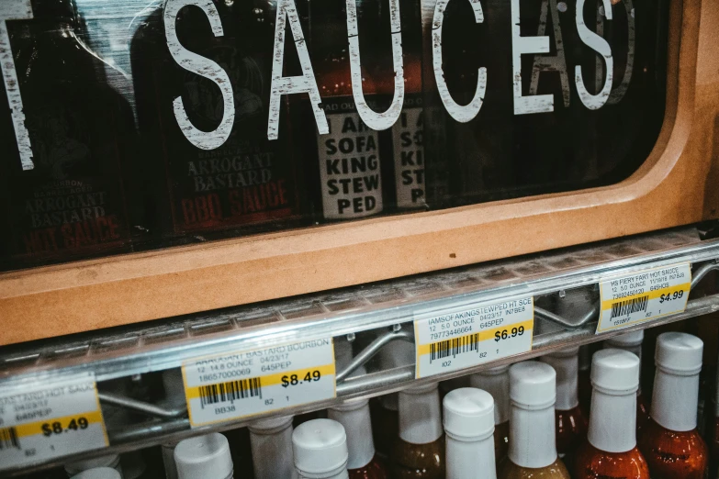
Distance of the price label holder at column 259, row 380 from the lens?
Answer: 0.312 metres
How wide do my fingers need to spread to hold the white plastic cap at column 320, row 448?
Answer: 0.025 metres
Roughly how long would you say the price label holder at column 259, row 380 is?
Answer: 0.062 metres
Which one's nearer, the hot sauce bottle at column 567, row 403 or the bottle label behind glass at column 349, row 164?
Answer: the bottle label behind glass
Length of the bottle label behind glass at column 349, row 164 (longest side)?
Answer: 0.059 metres
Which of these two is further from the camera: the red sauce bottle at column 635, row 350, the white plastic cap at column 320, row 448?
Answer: the red sauce bottle
